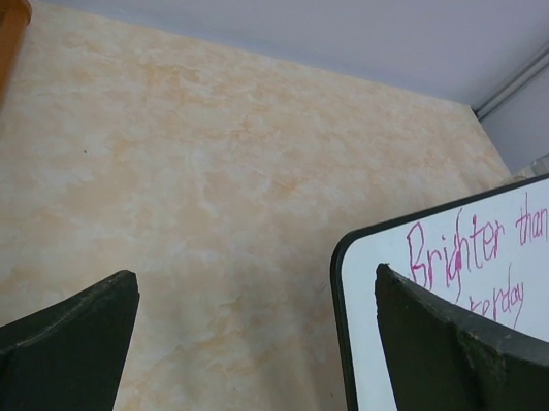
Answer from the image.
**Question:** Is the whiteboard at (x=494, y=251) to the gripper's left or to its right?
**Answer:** Right, no doubt.

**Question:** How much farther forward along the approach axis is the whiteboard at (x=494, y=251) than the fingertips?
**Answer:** Around 12.1 cm forward.

